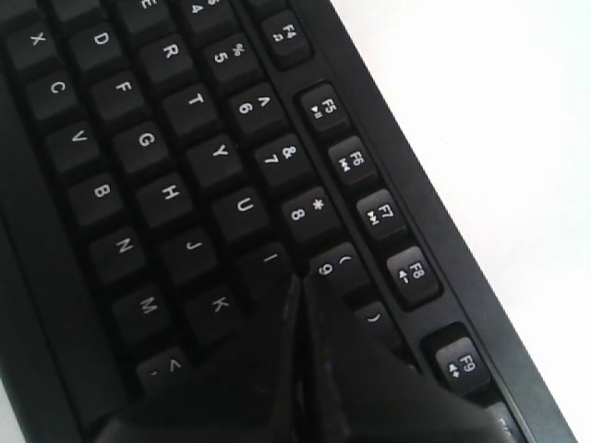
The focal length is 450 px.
- Where along the depth axis is pixel <340, 341>, counting from the camera?
- ~3.2in
- What's the distance from my viewpoint to pixel <15, 159>?
- ~5.7in
- Is pixel <282, 365> more remote from the camera than pixel <54, 149>? Answer yes or no.
- no
- Okay, pixel <481, 224> versus pixel <450, 320>: which one's closer to the camera?
- pixel <450, 320>
- Estimate the true distance between pixel <282, 365> and pixel <340, 341>.
- ~0.5in
- Depth reading at pixel <250, 304>?
- ~5.3in
